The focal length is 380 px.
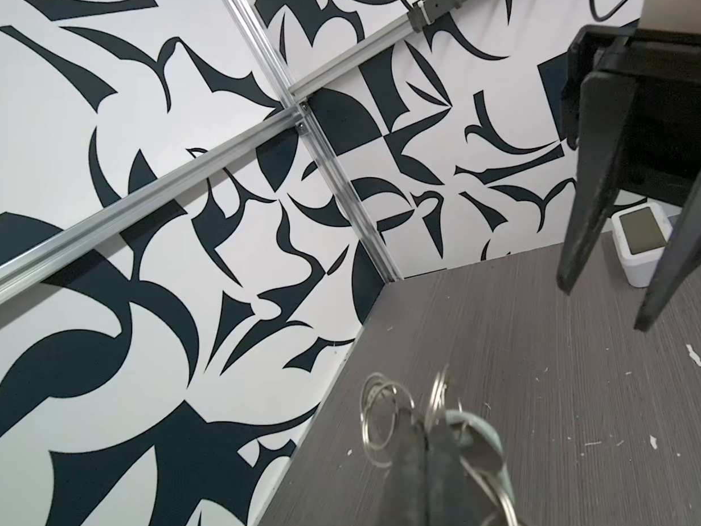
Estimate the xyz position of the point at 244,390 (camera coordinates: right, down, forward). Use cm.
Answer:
(-15.5, 18.1, 64.9)

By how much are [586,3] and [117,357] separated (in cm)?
79.3

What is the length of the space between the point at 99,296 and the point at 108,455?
17.1 cm

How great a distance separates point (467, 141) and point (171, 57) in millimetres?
519

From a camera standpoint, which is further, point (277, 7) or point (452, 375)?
point (277, 7)

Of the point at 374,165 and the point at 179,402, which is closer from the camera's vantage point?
the point at 179,402

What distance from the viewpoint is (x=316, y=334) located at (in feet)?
2.557

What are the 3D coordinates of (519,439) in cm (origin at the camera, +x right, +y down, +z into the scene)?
(19.9, 19.2, 43.3)

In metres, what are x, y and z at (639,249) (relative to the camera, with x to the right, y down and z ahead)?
(0.408, -0.016, 0.473)

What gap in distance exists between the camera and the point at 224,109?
0.710m

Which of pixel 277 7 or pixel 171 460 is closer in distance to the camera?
pixel 171 460

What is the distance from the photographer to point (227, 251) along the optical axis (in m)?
0.673

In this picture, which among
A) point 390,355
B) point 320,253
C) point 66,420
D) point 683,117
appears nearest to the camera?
point 683,117

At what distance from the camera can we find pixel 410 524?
0.067 meters

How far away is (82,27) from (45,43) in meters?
0.054

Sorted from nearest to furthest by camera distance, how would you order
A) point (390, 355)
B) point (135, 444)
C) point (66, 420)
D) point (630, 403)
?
1. point (630, 403)
2. point (66, 420)
3. point (135, 444)
4. point (390, 355)

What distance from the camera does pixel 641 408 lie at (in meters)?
0.370

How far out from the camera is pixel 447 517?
0.067 metres

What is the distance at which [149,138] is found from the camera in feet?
1.989

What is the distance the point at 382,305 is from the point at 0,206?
59.2 cm

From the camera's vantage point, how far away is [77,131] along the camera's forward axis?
54.1 cm

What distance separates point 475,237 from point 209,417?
579 mm

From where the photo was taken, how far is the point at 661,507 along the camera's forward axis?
0.998ft
